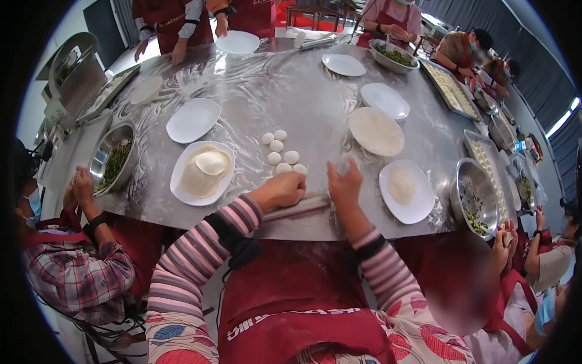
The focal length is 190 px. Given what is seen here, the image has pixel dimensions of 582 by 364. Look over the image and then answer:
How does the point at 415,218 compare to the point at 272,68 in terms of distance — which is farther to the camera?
the point at 272,68

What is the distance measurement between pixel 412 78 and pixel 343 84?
0.516 m

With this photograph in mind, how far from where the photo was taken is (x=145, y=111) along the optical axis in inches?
22.99

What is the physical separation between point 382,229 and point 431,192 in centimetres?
21.0

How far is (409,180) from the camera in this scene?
468mm

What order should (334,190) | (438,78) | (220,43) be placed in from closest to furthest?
(334,190) < (220,43) < (438,78)

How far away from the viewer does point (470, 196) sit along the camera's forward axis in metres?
0.476

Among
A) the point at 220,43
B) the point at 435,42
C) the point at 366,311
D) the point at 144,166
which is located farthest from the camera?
the point at 435,42

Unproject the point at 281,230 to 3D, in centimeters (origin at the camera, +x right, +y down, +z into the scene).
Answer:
(-2.2, 11.2, 43.2)

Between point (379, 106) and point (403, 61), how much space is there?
23.11 inches

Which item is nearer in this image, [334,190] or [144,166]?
[334,190]

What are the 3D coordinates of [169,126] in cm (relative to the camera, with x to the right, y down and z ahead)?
(-40.3, -18.2, 51.4)

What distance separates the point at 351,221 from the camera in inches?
14.28

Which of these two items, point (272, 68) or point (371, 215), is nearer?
point (371, 215)

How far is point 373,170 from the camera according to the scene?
0.493 meters

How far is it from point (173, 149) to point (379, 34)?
4.213 ft

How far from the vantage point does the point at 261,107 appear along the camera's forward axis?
568 mm

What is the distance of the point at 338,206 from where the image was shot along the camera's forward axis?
0.371 metres

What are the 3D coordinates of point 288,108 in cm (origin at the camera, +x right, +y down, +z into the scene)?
(-1.0, -23.2, 56.8)

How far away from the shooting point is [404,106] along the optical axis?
1.807ft

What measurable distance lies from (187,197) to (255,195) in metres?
0.225

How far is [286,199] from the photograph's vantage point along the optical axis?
0.347 metres

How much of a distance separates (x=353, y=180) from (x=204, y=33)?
4.020 ft
